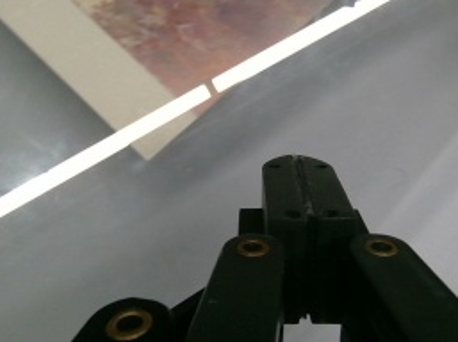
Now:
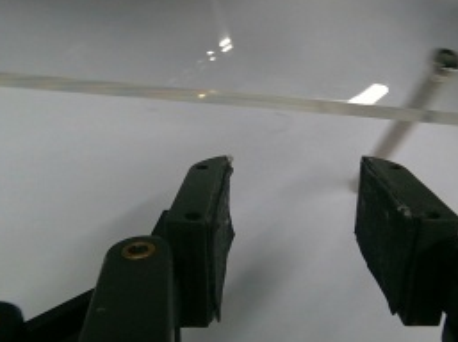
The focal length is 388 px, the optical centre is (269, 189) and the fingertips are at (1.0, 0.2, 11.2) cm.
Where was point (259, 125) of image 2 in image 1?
[376, 176]
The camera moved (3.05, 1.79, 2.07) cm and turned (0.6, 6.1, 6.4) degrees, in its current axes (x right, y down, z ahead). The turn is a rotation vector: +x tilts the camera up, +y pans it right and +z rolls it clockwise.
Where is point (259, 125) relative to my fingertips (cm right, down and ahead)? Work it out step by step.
Same point in image 1: (376, 176)
Lens distortion: small
With the camera's turn undone = (376, 176) rotated by (-0.6, -6.1, -6.4) degrees = (331, 171)
Shift in x = 331 - 259 = 72 px
Pixels from centre = 331 - 269 = 62 px
Depth = (focal length * move right - pixels from centre * move ahead) / shift = (388 * 3.05 - 62 * 2.07) / 72 = (1183.4 - 128.34) / 72 = 1055.06 / 72 = 14.7 cm
Right of the camera = (x - centre x) * depth / focal length = (259 - 269) * 14.7 / 388 = -0.4 cm
Down from the camera = (y - centre y) * depth / focal length = (125 - 189) * 14.7 / 388 = -2.4 cm
From the fingertips = (right, down, depth) - fingertips = (-0.4, -2.4, 14.7) - (1.0, 0.2, 11.2) = (-1.4, -2.6, 3.5) cm
Is that point where the fingertips would close? no
